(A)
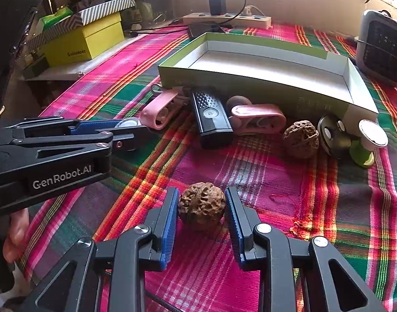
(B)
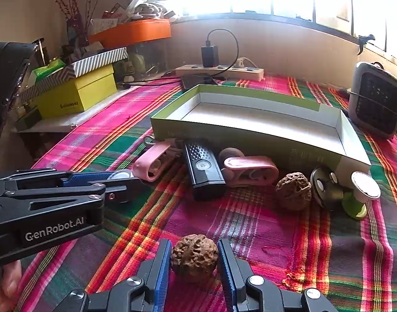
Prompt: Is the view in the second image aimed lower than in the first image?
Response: no

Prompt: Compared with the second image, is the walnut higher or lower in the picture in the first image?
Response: higher

